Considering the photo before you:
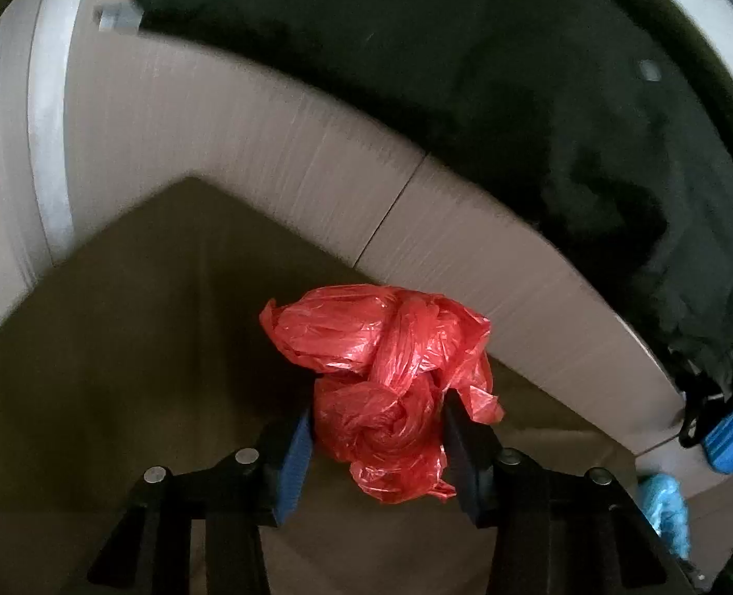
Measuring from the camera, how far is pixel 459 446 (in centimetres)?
8.5

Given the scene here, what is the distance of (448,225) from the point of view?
19.0 cm

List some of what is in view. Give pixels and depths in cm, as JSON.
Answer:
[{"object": "crumpled red plastic bag", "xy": [381, 355], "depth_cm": 11.0}, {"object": "brown seat cushion", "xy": [143, 324], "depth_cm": 12.8}]

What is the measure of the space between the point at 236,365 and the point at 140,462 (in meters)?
0.067

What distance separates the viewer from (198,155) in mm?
211

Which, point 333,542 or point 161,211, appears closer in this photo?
point 333,542

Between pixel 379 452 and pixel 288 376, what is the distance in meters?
0.068

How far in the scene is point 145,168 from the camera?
23.4 centimetres

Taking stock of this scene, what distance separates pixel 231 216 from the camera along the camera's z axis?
200 millimetres

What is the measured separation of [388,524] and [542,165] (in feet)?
0.619

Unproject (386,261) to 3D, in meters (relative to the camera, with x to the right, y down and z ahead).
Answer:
(0.014, -0.025, 0.221)

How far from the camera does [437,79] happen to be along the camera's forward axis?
0.402 feet

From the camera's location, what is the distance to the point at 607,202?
12.8cm

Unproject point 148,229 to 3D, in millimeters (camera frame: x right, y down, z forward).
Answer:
(-135, -43, 161)

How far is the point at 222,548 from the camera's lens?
0.043 meters

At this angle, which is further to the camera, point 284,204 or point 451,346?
point 284,204

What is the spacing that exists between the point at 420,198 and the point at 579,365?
18.6cm

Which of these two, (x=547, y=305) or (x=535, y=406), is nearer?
(x=547, y=305)
